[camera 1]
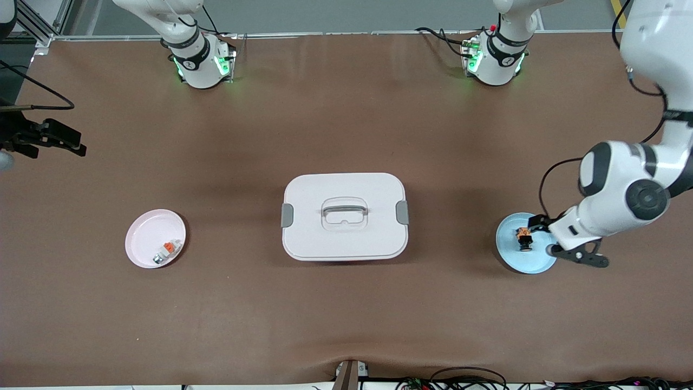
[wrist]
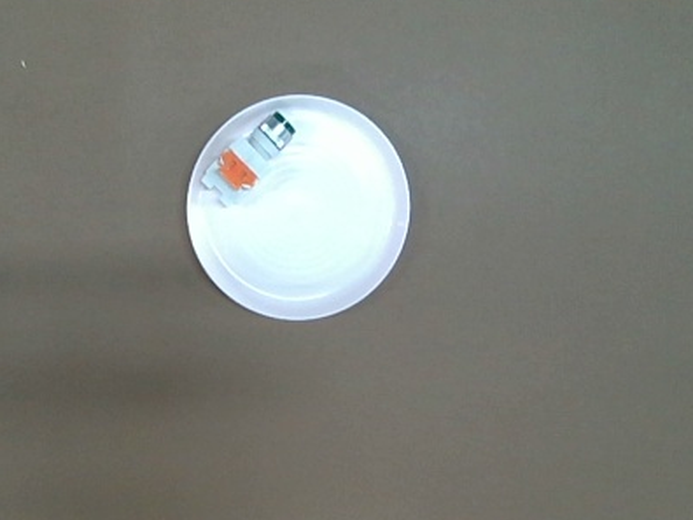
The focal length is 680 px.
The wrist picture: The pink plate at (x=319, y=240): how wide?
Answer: 18.9 centimeters
